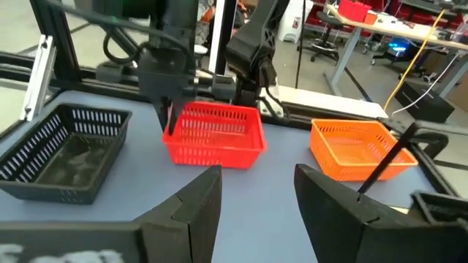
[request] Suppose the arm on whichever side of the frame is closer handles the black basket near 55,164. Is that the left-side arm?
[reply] yes
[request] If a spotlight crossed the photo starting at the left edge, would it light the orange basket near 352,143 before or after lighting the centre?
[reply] after
